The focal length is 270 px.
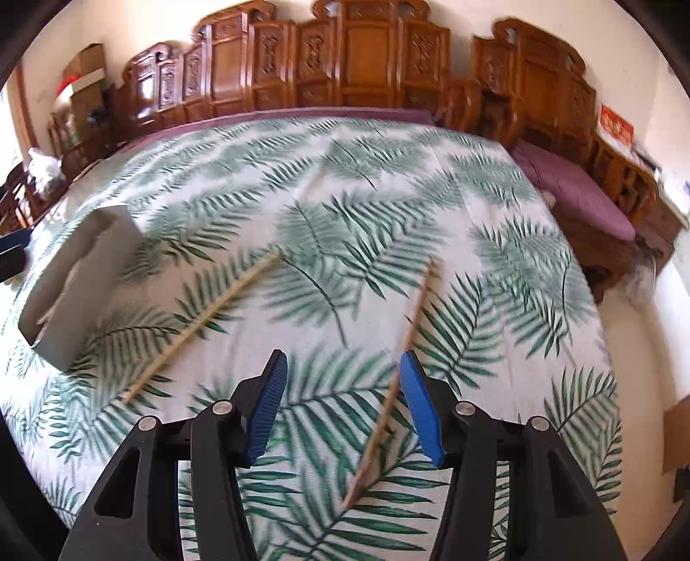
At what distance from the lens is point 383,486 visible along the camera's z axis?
12.3cm

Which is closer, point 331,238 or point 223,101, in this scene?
point 331,238

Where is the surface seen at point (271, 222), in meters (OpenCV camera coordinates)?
(-0.076, -0.072, 0.268)

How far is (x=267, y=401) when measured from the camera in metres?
0.08

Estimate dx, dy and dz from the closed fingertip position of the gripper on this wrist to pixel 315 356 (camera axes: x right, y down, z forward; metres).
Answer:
(-0.021, 0.008, 0.049)

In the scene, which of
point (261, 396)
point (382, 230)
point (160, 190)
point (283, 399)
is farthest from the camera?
point (160, 190)

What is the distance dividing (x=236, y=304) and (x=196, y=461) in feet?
0.55

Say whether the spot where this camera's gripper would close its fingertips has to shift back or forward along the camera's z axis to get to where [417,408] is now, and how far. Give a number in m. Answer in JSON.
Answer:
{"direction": "back", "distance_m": 0.045}

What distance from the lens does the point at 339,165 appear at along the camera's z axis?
1.141ft

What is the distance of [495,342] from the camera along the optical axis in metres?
0.18

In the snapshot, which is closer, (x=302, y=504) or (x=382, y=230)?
(x=302, y=504)

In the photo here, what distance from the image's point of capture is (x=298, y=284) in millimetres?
216

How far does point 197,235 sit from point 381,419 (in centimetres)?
25.8

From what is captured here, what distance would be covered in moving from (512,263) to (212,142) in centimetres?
59.6

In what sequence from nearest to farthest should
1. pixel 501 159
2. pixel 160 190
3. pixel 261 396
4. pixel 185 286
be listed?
pixel 261 396, pixel 185 286, pixel 160 190, pixel 501 159

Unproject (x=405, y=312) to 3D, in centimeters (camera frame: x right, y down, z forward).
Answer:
(4.7, 1.6, 19.9)

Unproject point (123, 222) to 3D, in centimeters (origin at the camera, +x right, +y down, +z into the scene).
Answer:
(-25.1, -7.8, 21.7)

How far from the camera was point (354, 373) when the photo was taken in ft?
0.56

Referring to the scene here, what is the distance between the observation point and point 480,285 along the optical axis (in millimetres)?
214

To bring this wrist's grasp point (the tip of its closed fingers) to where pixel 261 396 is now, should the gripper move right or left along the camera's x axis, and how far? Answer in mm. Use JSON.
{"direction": "left", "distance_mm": 28}

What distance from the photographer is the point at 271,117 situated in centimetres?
90.1

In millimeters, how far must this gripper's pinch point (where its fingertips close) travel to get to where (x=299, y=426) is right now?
58

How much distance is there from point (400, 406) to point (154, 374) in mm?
185

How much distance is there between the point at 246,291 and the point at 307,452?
0.14 meters

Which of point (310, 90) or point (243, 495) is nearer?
point (243, 495)

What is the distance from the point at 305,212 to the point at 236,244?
8.2 cm

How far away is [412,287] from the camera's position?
0.699ft
